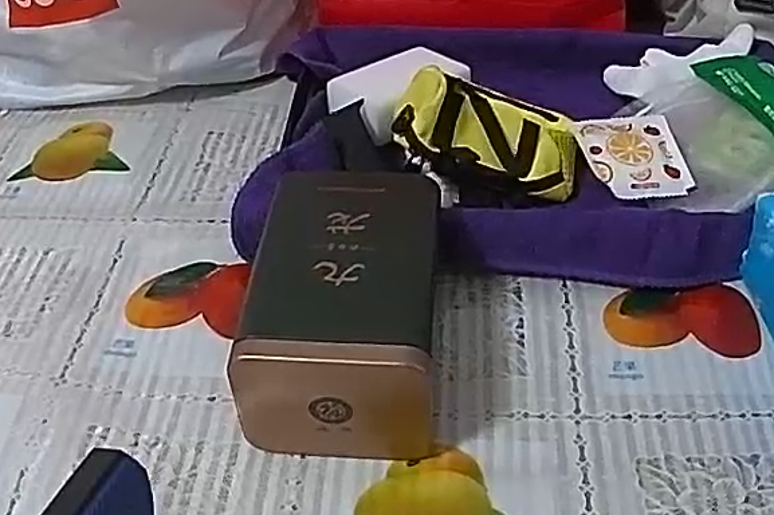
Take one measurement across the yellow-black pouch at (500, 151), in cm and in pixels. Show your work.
Physical size ≈ 11.4 cm
Edge pixels: (394, 108), (579, 184)
Size in pixels = sqrt((579 - 394)^2 + (184 - 108)^2) = 200 px
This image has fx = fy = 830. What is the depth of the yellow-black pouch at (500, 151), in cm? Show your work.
Depth = focal length * physical size / size in pixels = 830 * 11.4 / 200 = 47.3 cm
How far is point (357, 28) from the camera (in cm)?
56.8
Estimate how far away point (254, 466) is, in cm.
33.8
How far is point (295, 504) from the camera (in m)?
0.325
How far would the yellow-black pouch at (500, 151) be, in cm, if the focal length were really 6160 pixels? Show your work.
Depth = focal length * physical size / size in pixels = 6160 * 11.4 / 200 = 351.1 cm
